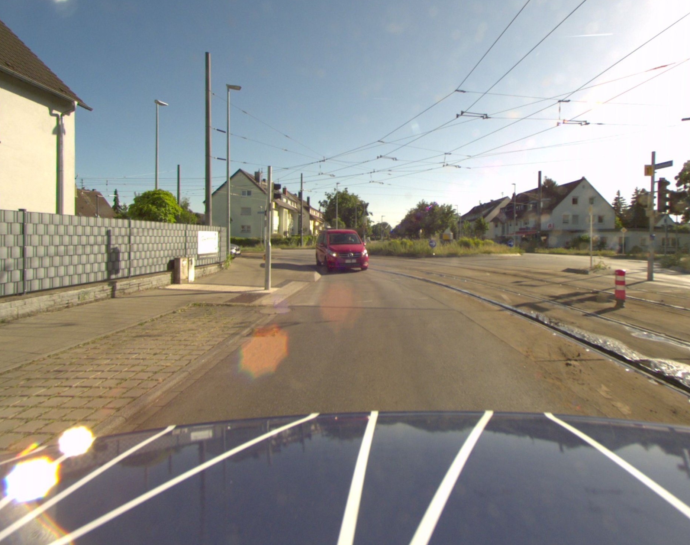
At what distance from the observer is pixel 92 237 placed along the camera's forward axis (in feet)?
25.6

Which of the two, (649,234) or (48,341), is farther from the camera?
(649,234)

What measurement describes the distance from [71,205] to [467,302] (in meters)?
15.1

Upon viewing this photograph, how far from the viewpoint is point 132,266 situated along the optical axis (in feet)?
29.8

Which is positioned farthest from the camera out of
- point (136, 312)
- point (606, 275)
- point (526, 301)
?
point (606, 275)

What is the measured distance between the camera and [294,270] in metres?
15.1

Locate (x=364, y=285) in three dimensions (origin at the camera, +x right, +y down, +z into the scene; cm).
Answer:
(72, 43, 1168)

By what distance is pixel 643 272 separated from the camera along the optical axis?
14.4 metres

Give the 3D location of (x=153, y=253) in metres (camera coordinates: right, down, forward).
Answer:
(-5.22, -0.58, 9.88)

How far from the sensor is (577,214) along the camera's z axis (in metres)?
46.7

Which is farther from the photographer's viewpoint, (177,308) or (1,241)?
(177,308)

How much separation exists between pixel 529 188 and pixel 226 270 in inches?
2741

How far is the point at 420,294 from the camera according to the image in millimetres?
9751

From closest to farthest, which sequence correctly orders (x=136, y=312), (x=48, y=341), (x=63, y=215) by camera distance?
1. (x=48, y=341)
2. (x=136, y=312)
3. (x=63, y=215)

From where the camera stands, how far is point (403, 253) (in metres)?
25.9

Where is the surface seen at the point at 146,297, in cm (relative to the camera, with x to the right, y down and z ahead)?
(-503, 60, 932)

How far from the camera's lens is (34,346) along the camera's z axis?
5540mm

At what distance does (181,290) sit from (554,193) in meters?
58.2

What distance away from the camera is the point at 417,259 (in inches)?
893

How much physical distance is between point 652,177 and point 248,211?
166 ft

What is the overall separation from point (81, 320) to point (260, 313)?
319 centimetres

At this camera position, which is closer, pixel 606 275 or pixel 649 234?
pixel 606 275

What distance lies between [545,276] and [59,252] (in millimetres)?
15011
